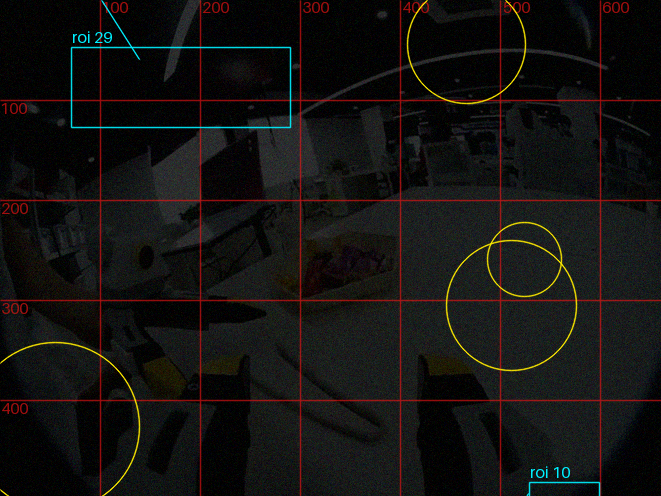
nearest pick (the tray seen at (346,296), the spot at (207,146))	the tray seen at (346,296)
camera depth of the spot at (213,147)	3.61 metres
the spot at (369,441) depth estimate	0.11 metres
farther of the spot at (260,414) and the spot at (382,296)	the spot at (382,296)
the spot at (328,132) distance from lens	5.18 metres
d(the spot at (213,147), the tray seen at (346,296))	4.78 metres
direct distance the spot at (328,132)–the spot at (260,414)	6.09 metres
